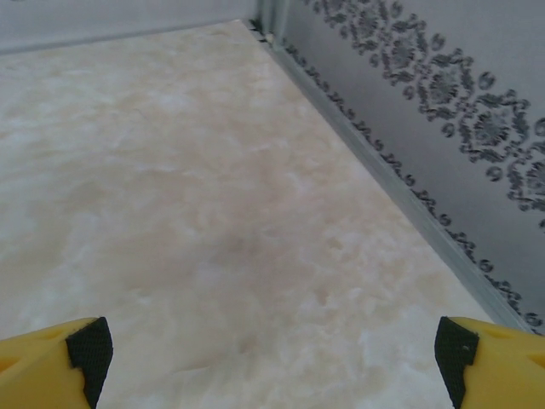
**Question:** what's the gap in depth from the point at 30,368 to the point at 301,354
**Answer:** 6.6 in

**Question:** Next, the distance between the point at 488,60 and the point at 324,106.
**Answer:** 7.6 in

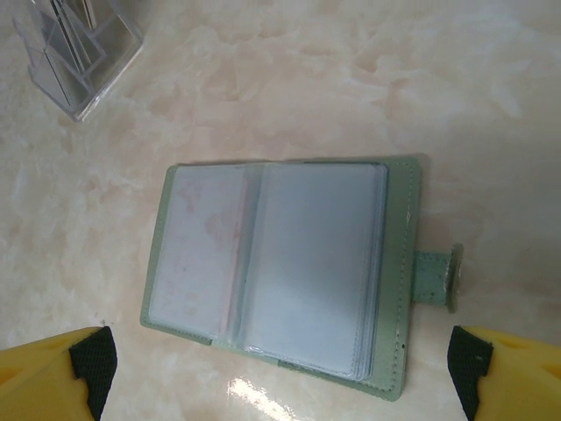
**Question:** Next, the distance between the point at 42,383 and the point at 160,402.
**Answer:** 6.2 in

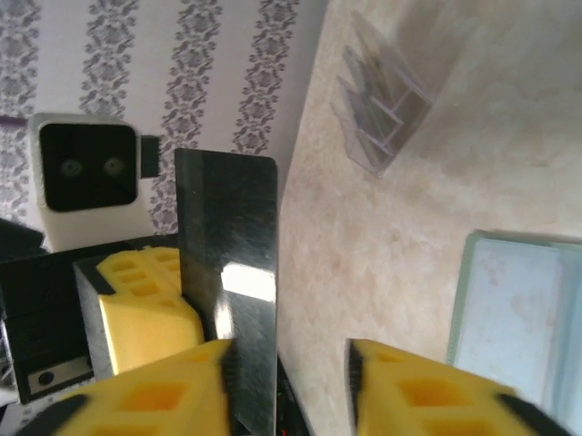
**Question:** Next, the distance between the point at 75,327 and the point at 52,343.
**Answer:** 0.4 in

